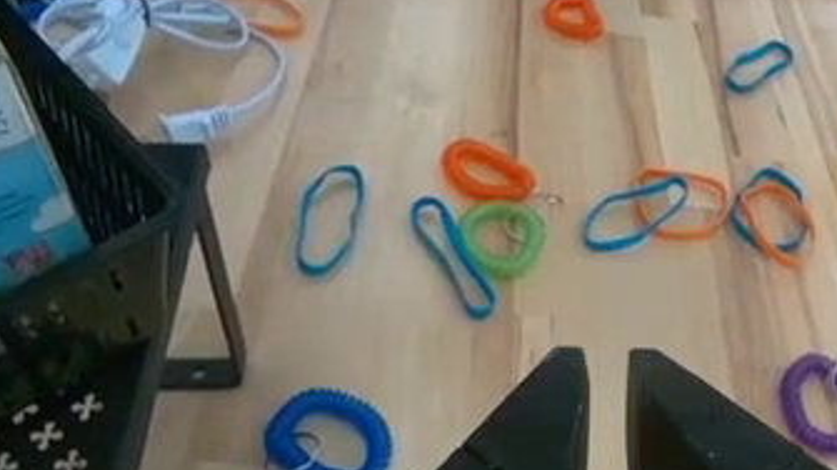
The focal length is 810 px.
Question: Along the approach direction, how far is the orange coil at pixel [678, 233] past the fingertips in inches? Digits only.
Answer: 13.6

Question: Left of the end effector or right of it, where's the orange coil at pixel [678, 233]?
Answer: right

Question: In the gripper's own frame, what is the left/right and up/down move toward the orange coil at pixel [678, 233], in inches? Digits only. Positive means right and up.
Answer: (2.7, -4.1)

